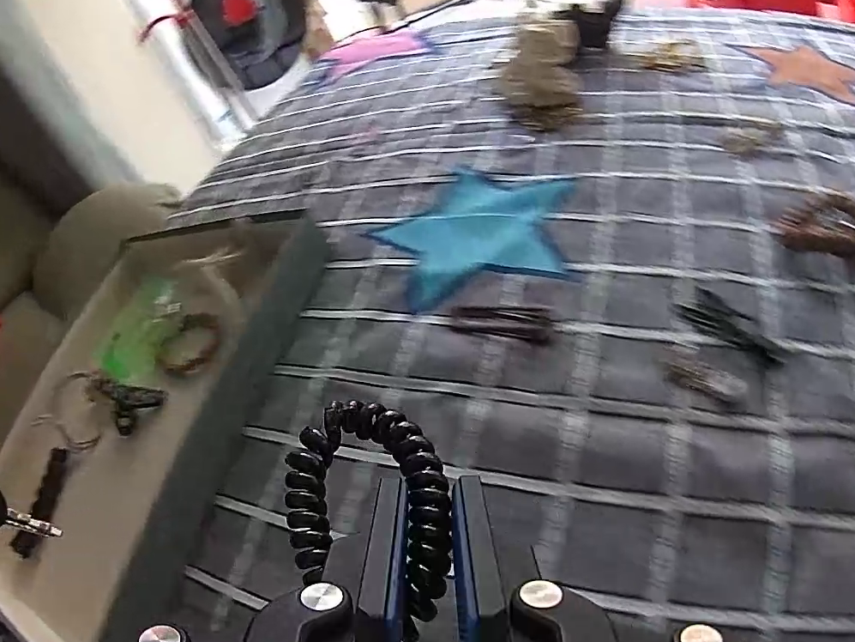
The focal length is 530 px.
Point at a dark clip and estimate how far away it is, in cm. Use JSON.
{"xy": [503, 321], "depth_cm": 25.0}
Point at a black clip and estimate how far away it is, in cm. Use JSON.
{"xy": [726, 321], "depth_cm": 20.7}
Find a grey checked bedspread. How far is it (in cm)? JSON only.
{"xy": [738, 548], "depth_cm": 15.5}
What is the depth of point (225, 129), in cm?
137.5
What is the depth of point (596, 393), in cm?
21.1
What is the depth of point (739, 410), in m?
0.184
